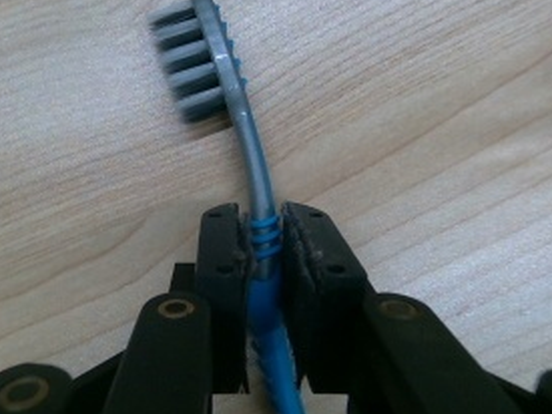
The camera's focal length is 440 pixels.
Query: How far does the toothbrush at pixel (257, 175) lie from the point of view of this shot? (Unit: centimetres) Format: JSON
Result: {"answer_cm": 8.8}
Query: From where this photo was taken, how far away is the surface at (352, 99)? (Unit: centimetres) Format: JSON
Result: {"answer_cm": 11.3}
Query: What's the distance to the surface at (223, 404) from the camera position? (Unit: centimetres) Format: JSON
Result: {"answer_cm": 11.1}
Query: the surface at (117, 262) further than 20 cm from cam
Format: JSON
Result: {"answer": false}
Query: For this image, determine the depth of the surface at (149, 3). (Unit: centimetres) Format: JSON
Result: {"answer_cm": 10.9}
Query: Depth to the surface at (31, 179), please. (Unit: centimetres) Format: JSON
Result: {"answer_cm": 10.6}
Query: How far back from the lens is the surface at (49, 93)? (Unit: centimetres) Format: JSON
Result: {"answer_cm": 10.6}
